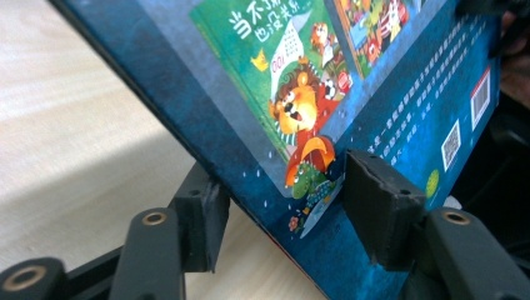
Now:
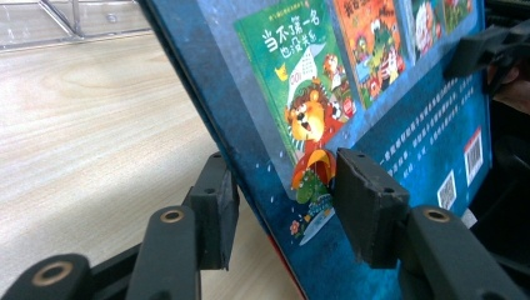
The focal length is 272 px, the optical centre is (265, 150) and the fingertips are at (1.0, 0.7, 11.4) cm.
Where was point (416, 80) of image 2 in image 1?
[422, 29]
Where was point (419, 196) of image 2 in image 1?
[423, 155]
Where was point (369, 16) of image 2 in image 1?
out of view
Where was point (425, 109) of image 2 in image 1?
[431, 61]
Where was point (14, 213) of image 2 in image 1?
out of view
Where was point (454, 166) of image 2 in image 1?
[459, 115]
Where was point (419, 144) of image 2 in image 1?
[423, 101]
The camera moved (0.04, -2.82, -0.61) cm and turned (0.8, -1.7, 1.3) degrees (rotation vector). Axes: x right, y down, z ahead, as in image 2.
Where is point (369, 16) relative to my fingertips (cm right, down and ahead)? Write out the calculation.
In image 1: out of view, so can't triangulate
Estimated depth ~ 12.2 cm
Right of the camera = (x - centre x) * depth / focal length = (369 - 265) * 12.2 / 272 = 4.7 cm
Down from the camera = (y - centre y) * depth / focal length = (16 - 150) * 12.2 / 272 = -6.0 cm
From the fingertips = (right, down, depth) - fingertips = (4.7, -6.0, 12.2) - (1.0, 0.7, 11.4) = (3.7, -6.7, 0.8) cm
Would the fingertips close on that exact spot? no
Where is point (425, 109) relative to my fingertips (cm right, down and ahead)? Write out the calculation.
In image 1: (431, 61)
Lens distortion: small
Without the rotation = (431, 61) rotated by (-0.8, 1.7, -1.3) degrees = (439, 60)
Parallax in y = 60 - 109 = -49 px
Pixels from centre = 60 - 150 = -90 px
Depth = (focal length * move down - pixels from centre * move ahead) / parallax = (272 * (-2.82) - (-90) * (-0.61)) / (-49) = (-767.04 - 54.9) / (-49) = -821.94 / (-49) = 16.8 cm
Right of the camera = (x - centre x) * depth / focal length = (425 - 265) * 16.8 / 272 = 9.9 cm
Down from the camera = (y - centre y) * depth / focal length = (109 - 150) * 16.8 / 272 = -2.5 cm
From the fingertips = (right, down, depth) - fingertips = (9.9, -2.5, 16.8) - (1.0, 0.7, 11.4) = (8.9, -3.2, 5.4) cm
Would the fingertips close on that exact spot? no
